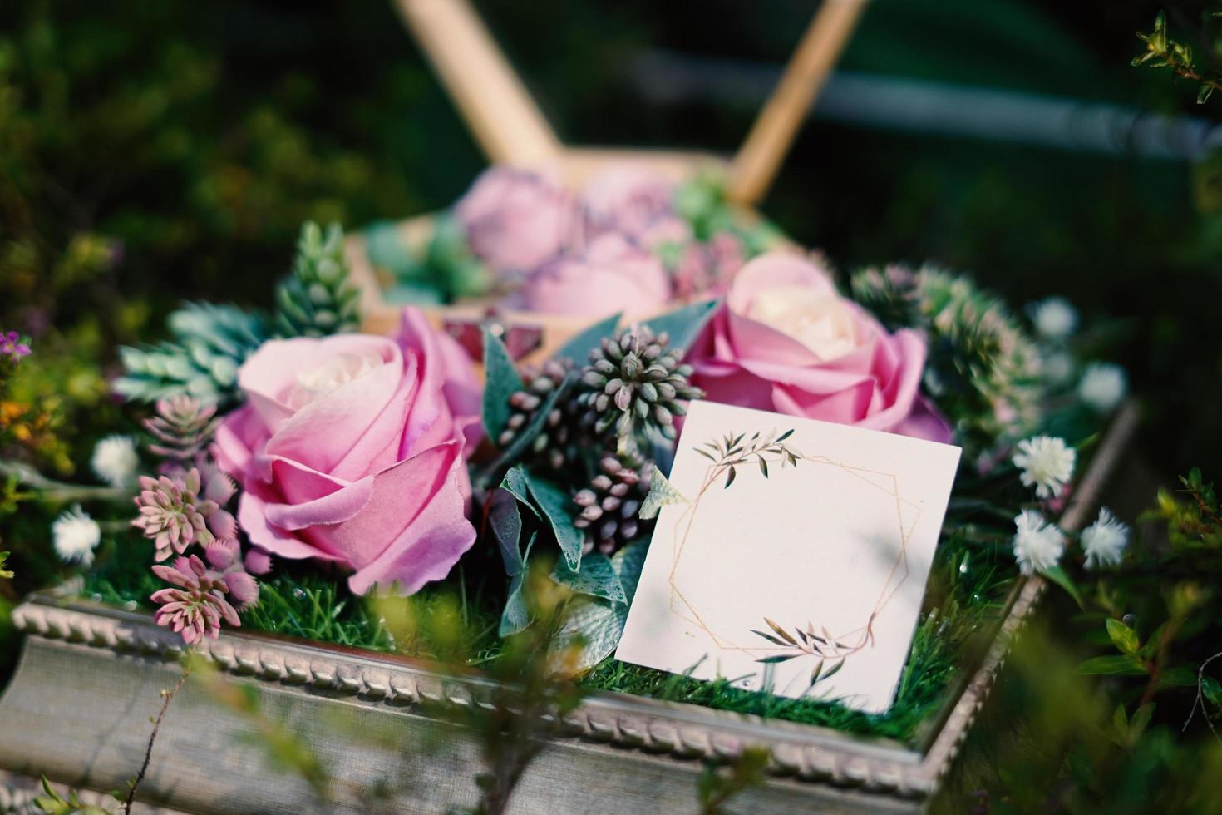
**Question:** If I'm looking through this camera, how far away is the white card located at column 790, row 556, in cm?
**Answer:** 28.5

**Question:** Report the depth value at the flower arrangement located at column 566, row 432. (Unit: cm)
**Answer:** 30.8

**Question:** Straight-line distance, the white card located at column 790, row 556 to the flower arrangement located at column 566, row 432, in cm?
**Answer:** 6.6

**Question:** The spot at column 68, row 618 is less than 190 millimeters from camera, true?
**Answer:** No.

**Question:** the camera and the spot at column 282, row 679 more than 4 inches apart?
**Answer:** Yes.

